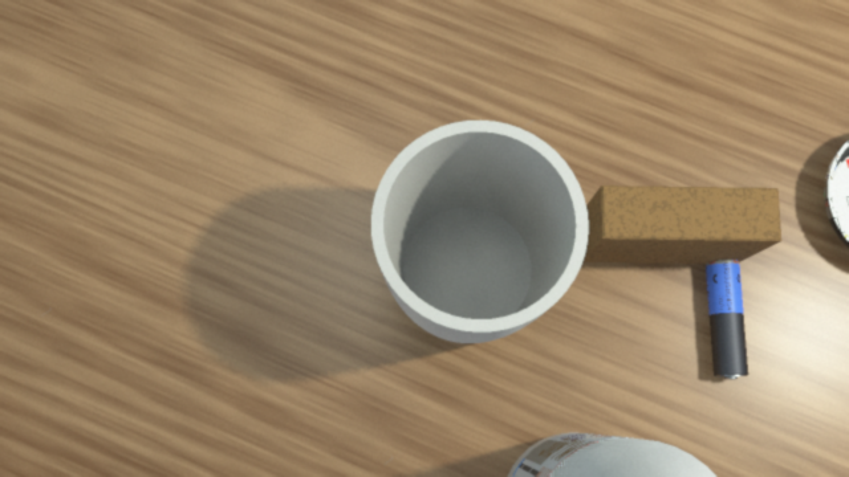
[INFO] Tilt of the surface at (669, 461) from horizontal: 62°
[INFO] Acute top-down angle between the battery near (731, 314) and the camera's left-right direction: 90°
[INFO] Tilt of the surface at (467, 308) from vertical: 90°
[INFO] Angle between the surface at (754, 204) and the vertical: 90°
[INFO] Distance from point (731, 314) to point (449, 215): 0.130 metres
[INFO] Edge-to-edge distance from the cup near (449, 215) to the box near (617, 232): 0.014 metres
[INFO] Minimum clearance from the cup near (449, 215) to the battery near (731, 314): 0.072 metres
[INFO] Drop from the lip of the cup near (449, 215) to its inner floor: 0.094 metres
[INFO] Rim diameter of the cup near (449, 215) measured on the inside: 0.066 metres
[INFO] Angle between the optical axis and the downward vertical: 12°
